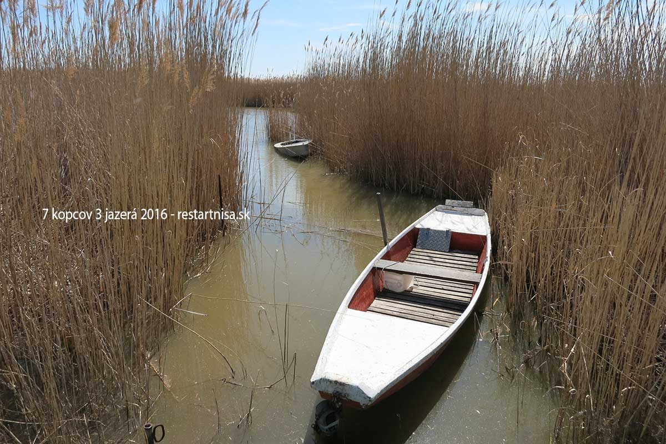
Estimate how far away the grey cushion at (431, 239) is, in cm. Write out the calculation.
Opposite edges: (417, 237), (450, 241)
True span ~ 29.6 cm
Apparent span = sqrt((450 - 417)**2 + (241 - 237)**2) = 33 px
Focal length ~ 440 px
Depth = focal length * true span / apparent span = 440 * 29.6 / 33 = 394.7 cm
